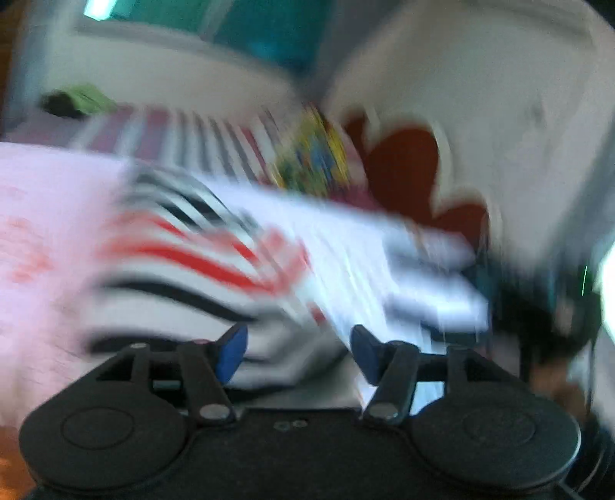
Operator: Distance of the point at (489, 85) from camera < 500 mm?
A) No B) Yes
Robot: A) No
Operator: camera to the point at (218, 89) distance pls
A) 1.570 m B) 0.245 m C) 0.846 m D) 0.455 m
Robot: A) 1.570 m
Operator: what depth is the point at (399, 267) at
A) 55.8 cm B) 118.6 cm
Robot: A) 55.8 cm
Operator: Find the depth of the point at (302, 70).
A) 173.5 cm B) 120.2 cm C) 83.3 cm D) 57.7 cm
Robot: A) 173.5 cm
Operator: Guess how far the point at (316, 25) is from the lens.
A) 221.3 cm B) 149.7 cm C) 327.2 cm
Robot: B) 149.7 cm
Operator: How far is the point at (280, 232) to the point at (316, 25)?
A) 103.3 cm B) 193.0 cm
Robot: B) 193.0 cm
